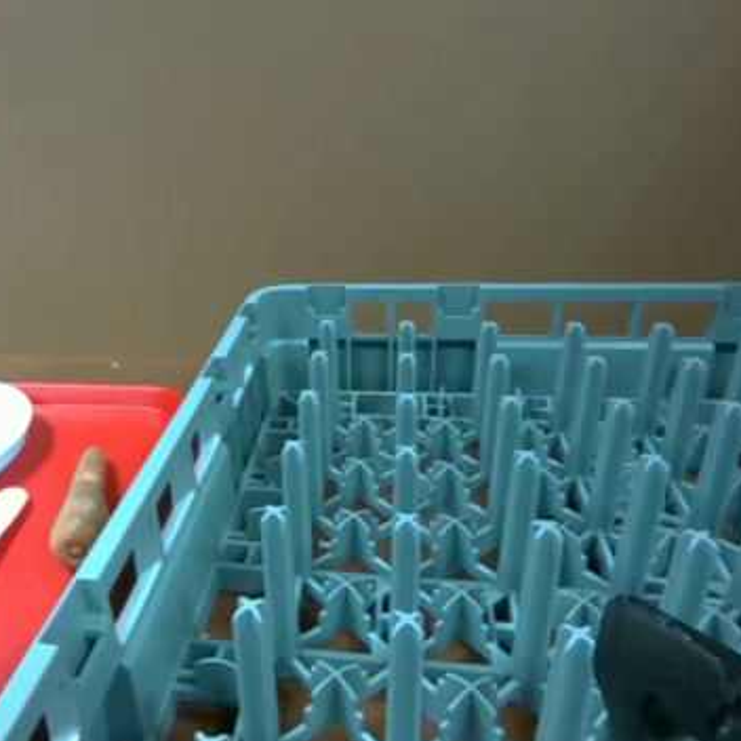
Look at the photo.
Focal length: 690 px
I need the distance between the fingertips and the spoon. (Unit: metres) About 0.384 meters
How far must I translate sideways so my jaws align with the brown stick? (Unit: metres) 0.107 meters to the left
Please estimate how far the brown stick lies ahead of the gripper tips along its pointing axis. (Unit: metres) About 0.243 meters
